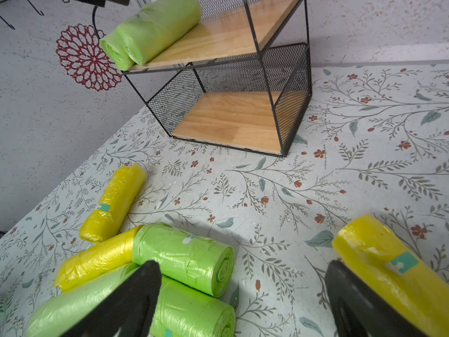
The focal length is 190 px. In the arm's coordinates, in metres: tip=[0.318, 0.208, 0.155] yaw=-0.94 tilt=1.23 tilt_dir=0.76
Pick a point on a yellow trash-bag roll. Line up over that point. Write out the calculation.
Yellow trash-bag roll: pixel (101, 226)
Where the gripper would land: (290, 313)
Error right in the image ≈ -0.281 m
Error up in the image ≈ 0.111 m
Image right, in the arm's axes = (cos(yaw), sin(yaw)) = (cos(-0.94), sin(-0.94)) = (0.590, -0.808)
Image up, in the arm's axes = (-sin(yaw), cos(yaw)) = (0.808, 0.590)
Move = error right × image right + error up × image up = -0.281 × (0.590, -0.808) + 0.111 × (0.808, 0.590) = (-0.076, 0.293) m
New position = tip + move = (0.318, 0.208) + (-0.076, 0.293) = (0.242, 0.501) m
Distance to move = √((-0.076)² + 0.293²) = 0.303 m
Lined up before moving (within 0.02 m)? 0.303 ≥ 0.02, so no
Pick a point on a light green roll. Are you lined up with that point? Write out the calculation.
Light green roll: pixel (110, 42)
Where the gripper would land: (290, 313)
Error right in the image ≈ -0.199 m
Error up in the image ≈ 0.310 m
Image right, in the arm's axes = (cos(yaw), sin(yaw)) = (cos(-0.94), sin(-0.94)) = (0.590, -0.808)
Image up, in the arm's axes = (-sin(yaw), cos(yaw)) = (0.808, 0.590)
Move = error right × image right + error up × image up = -0.199 × (0.590, -0.808) + 0.310 × (0.808, 0.590) = (0.133, 0.344) m
New position = tip + move = (0.318, 0.208) + (0.133, 0.344) = (0.451, 0.552) m
Distance to move = √(0.133² + 0.344²) = 0.369 m
Lined up (within 0.02 m)? 0.369 ≥ 0.02, so no
